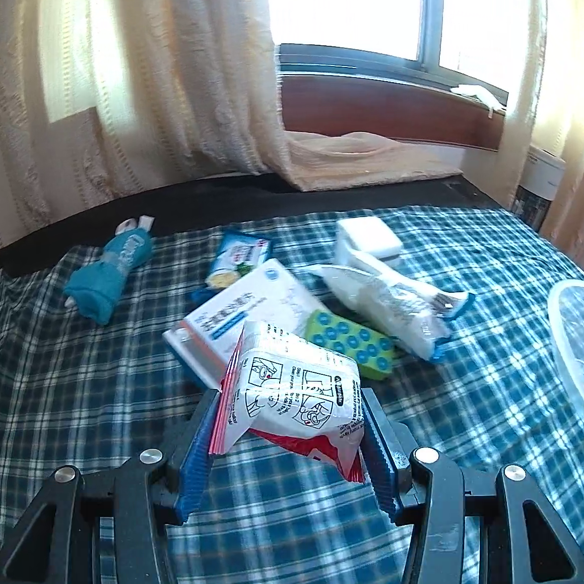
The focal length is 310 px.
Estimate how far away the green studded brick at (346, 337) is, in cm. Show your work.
True size ≈ 6.6 cm
Edge pixels: (311, 314), (392, 368)
Size in pixels = sqrt((392 - 311)^2 + (368 - 314)^2) = 97 px
Depth = focal length * true size / size in pixels = 310 * 6.6 / 97 = 21.1 cm
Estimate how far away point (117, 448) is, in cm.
16.5
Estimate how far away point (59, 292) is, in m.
0.258
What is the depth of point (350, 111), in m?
0.420
